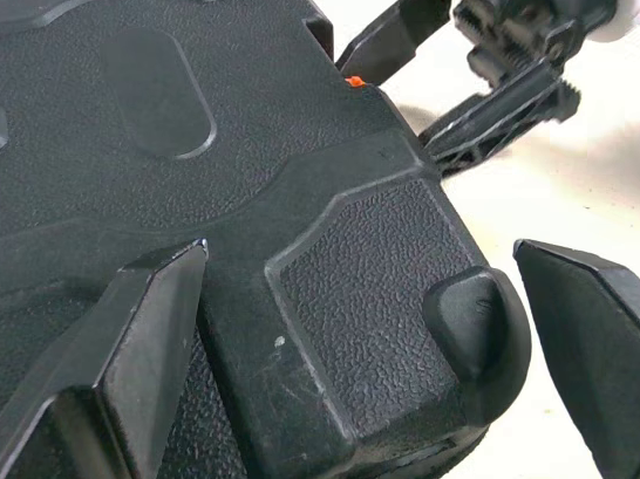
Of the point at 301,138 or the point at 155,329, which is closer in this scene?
the point at 155,329

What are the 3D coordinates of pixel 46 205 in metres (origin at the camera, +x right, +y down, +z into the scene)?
(-0.066, -0.008, 0.111)

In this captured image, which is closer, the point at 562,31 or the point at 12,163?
the point at 12,163

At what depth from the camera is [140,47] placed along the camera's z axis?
14.6 centimetres

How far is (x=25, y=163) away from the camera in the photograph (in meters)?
0.117

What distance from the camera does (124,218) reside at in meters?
0.111

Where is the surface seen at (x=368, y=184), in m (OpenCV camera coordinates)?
(0.013, -0.014, 0.121)

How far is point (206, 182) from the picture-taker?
11.9 cm

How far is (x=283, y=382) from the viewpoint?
0.091 metres

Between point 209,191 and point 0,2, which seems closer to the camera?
point 209,191

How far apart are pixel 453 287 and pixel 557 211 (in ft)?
0.363

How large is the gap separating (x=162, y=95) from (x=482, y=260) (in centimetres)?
10.1

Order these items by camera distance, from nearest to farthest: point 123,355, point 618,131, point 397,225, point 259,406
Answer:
point 123,355
point 259,406
point 397,225
point 618,131

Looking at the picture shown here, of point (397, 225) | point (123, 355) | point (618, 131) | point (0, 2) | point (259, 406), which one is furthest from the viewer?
point (618, 131)

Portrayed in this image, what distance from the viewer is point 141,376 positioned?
0.223 ft

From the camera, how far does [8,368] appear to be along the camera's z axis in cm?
8.7

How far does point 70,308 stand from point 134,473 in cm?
4.1

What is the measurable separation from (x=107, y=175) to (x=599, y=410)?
4.61 inches

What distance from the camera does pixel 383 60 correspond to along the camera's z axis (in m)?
0.205

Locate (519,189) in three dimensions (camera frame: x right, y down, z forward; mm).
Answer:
(83, -21, 191)

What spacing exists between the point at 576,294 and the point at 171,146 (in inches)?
4.00

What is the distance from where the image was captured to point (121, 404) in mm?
62

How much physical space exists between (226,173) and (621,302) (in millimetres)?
91
